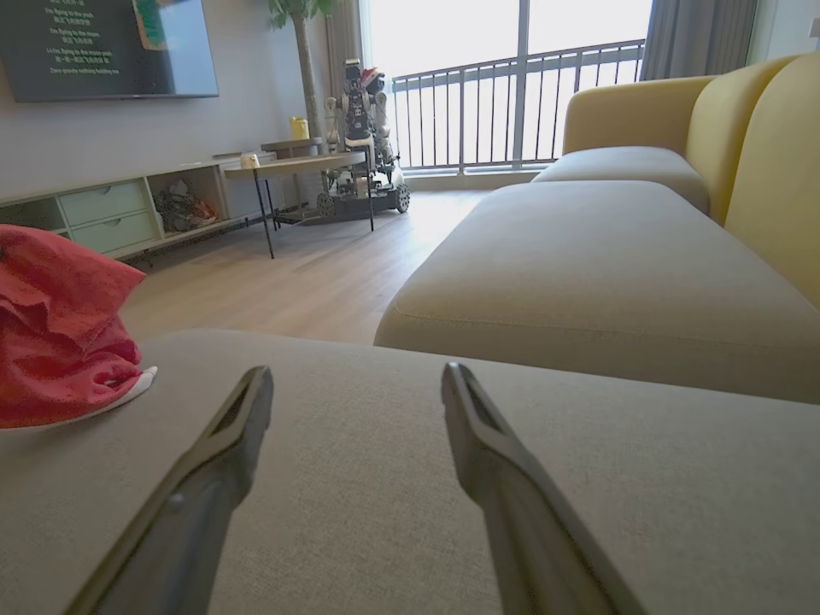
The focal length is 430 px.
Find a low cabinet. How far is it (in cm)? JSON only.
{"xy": [85, 213], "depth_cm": 184.5}
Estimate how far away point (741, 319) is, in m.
0.450
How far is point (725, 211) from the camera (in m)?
1.126
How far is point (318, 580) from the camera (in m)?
0.203
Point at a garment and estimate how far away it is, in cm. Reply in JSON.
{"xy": [25, 341], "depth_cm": 33.3}
